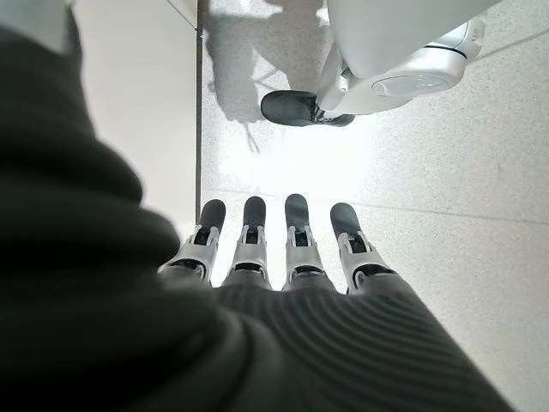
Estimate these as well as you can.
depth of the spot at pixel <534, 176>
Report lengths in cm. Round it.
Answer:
about 50 centimetres
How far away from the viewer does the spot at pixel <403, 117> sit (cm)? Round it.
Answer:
about 50 centimetres
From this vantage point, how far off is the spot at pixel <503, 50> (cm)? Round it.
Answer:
about 45 centimetres
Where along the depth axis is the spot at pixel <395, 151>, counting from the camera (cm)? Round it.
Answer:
about 51 centimetres
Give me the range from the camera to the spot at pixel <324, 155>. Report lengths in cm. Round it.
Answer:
about 53 centimetres
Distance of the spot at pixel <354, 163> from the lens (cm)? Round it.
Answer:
about 53 centimetres
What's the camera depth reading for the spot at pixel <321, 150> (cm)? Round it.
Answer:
about 53 centimetres
